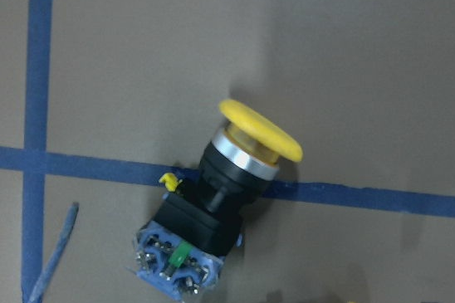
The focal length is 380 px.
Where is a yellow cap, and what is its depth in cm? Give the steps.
Pixel: (246, 119)
Endpoints: (220, 102), (301, 156)
Apparent span = √((301 − 220)² + (156 − 102)²) = 97 px
True span ≈ 3.7 cm
Distance = focal length × true span ÷ apparent span = 380 × 3.7 ÷ 97 = 14.5 cm
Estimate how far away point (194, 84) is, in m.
0.171
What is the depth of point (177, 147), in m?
0.174
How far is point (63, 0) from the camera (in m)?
0.165
